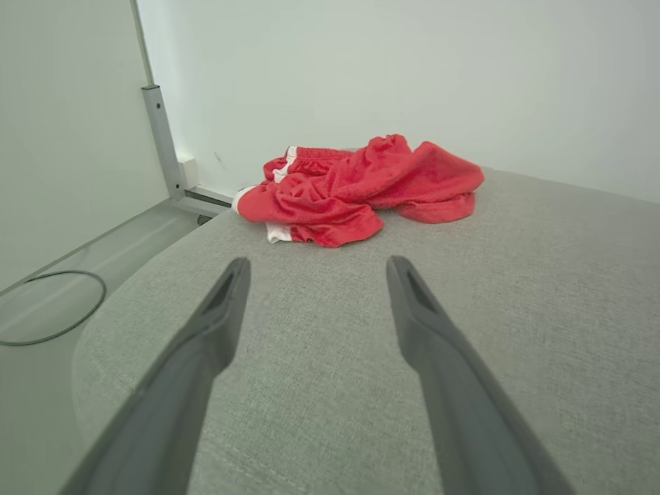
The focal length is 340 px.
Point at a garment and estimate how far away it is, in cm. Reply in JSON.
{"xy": [357, 190], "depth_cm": 32.2}
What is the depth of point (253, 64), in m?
0.761
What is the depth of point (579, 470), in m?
0.167
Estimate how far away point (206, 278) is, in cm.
29.3
